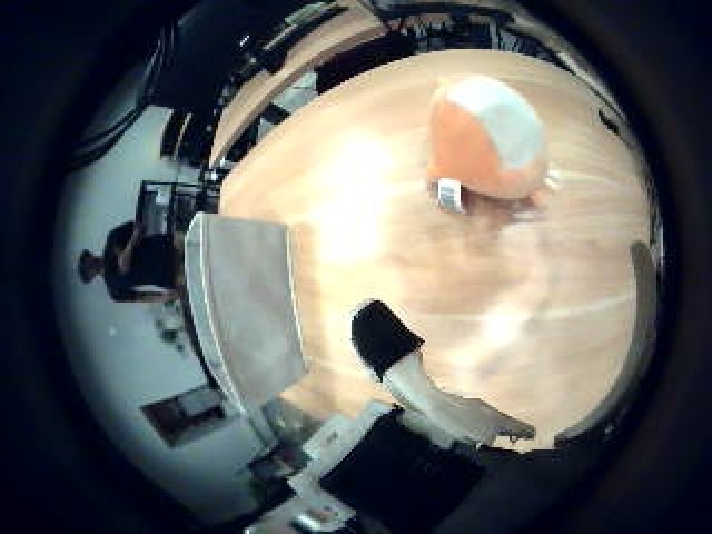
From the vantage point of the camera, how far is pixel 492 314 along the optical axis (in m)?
0.150

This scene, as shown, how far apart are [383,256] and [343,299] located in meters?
0.091

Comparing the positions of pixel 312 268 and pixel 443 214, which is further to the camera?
pixel 312 268

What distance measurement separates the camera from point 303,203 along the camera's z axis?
0.940ft

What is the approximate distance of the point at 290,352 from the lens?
284 mm

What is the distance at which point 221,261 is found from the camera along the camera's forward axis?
20.1 cm

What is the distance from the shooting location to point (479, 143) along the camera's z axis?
0.319 feet

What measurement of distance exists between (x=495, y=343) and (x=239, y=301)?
0.346 meters

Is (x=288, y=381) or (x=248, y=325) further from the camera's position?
(x=288, y=381)

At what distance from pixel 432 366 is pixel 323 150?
37.4 cm

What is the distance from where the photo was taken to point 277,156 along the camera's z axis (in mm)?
328

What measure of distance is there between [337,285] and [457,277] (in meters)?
0.169

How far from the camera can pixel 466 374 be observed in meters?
0.164

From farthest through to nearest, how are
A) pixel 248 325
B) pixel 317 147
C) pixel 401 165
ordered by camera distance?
pixel 317 147
pixel 248 325
pixel 401 165

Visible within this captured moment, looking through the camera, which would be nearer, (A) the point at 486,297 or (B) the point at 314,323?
(A) the point at 486,297

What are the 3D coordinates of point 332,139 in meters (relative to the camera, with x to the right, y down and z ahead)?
(-0.033, -0.210, 0.245)

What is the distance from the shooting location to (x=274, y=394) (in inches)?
9.33

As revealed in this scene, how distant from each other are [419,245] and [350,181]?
137 millimetres

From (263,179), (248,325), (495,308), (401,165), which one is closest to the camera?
(495,308)

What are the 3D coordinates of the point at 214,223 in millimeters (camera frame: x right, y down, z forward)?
(-195, -55, 193)

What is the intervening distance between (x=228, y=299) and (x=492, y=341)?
0.350m

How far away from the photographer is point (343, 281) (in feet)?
0.826

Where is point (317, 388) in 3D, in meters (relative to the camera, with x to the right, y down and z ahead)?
(-0.077, 0.276, 0.310)
